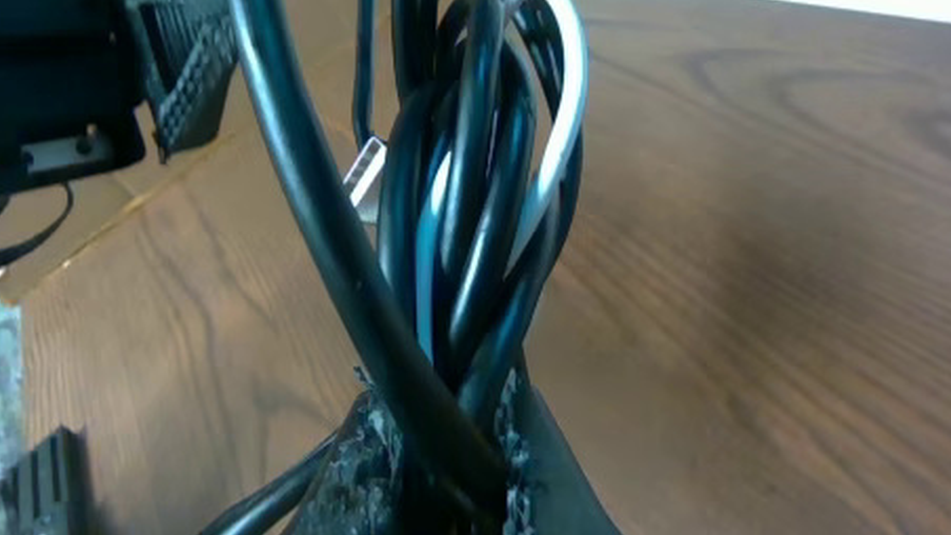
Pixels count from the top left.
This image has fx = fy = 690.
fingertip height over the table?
~11.4 in
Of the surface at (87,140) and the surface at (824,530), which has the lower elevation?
the surface at (824,530)
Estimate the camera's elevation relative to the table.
~14.5 in
